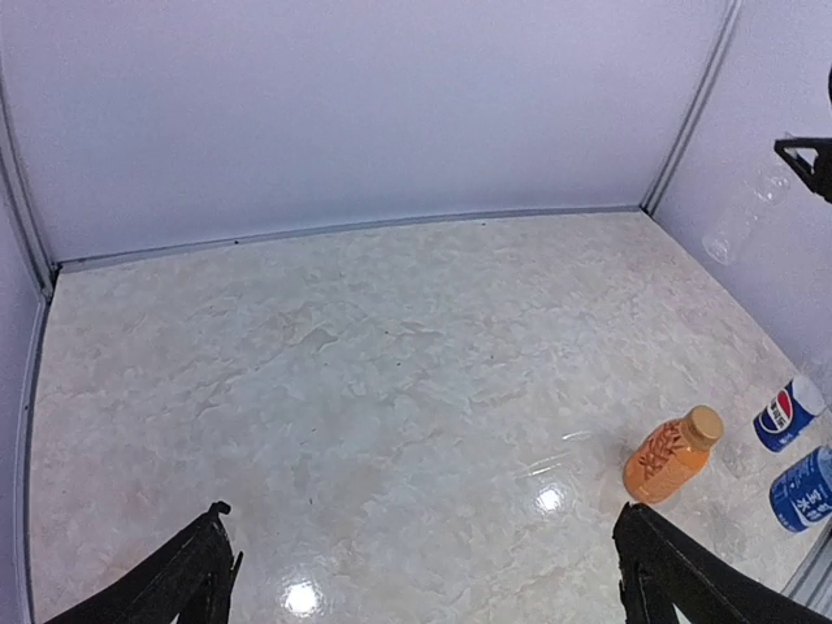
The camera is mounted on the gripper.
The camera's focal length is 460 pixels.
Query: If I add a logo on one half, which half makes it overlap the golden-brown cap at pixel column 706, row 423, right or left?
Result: right
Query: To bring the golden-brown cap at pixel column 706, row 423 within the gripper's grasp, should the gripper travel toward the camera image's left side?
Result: no
